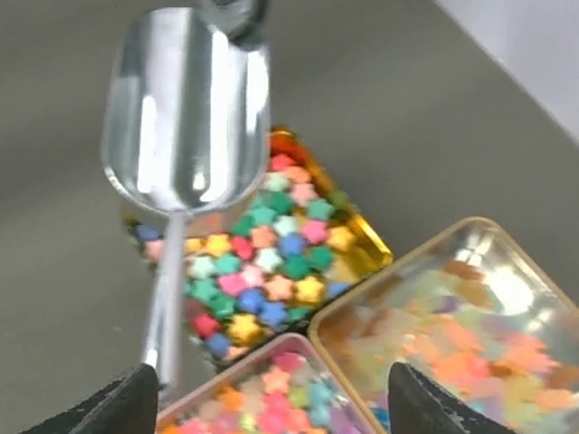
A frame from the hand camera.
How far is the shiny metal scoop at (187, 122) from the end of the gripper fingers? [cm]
My estimate: 11.4 centimetres.
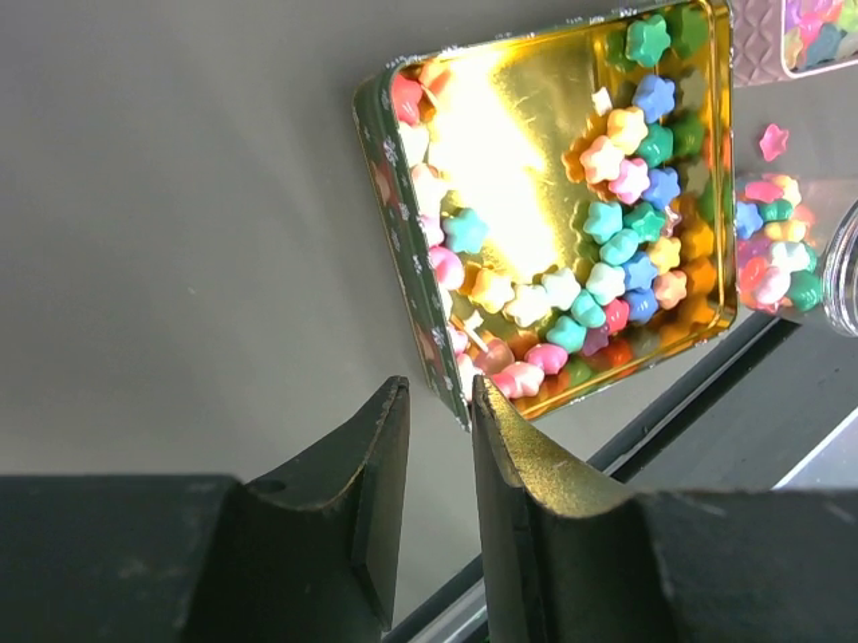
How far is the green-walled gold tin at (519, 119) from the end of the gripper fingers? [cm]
My estimate: 17.1 centimetres.
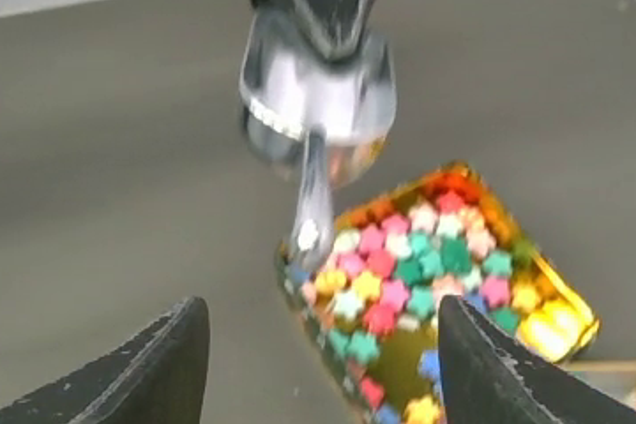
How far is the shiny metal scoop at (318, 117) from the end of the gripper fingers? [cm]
My estimate: 13.7 centimetres.
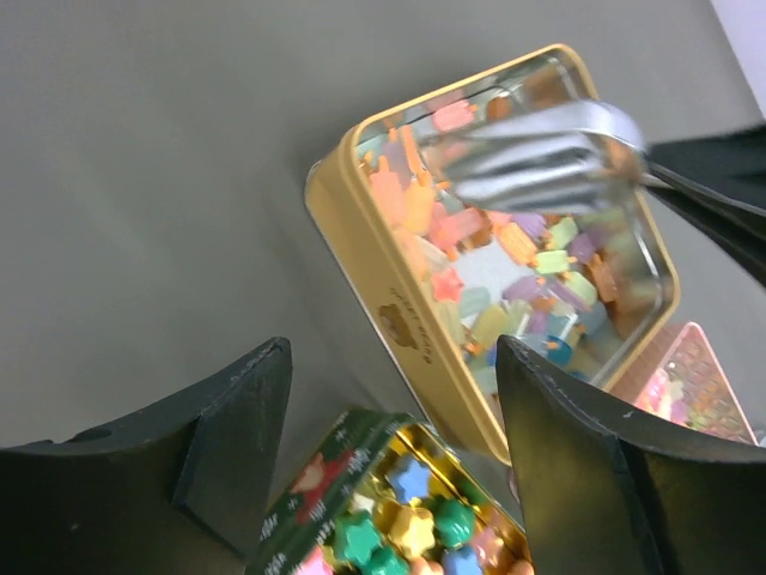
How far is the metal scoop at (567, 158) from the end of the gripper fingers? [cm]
My estimate: 13.2 centimetres.
